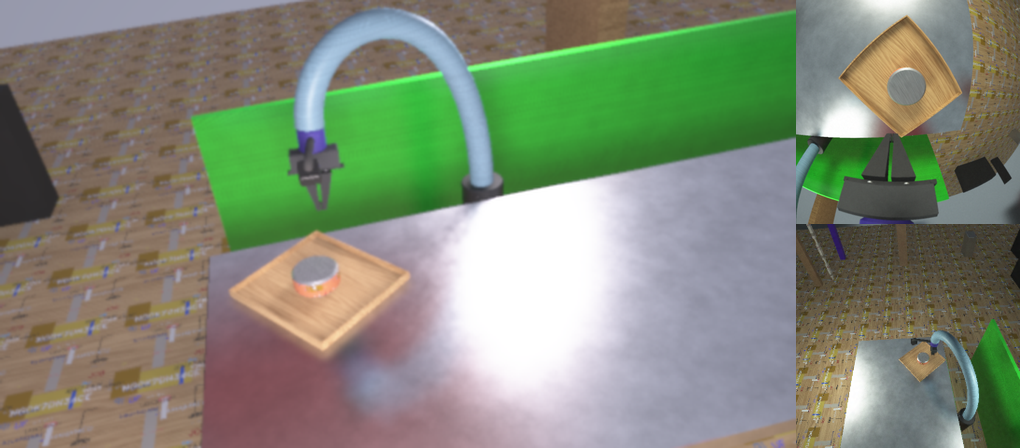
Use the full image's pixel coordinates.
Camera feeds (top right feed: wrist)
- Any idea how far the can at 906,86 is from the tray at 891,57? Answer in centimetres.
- 7.7 cm
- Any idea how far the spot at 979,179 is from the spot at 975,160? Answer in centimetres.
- 47.2 cm
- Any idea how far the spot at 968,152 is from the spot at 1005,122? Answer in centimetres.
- 95.5 cm
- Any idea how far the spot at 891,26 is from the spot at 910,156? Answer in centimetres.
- 67.3 cm
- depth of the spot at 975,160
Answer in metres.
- 1.731 m
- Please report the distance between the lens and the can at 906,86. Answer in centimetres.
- 21.3 cm
